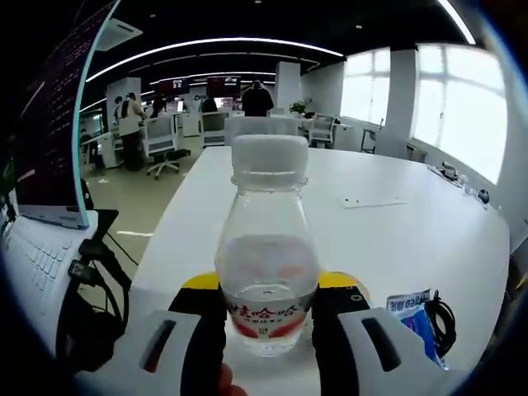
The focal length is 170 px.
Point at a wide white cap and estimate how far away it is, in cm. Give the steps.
Position in the image: (268, 161)
Opposite edges: (269, 134), (269, 188)
Apparent size = 188 - 134 = 54 px
True size ≈ 1.9 cm
Depth = focal length * true size / apparent size = 170 * 1.9 / 54 = 6.0 cm
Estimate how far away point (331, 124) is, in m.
2.990
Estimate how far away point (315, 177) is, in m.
0.576
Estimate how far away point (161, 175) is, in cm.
230.8
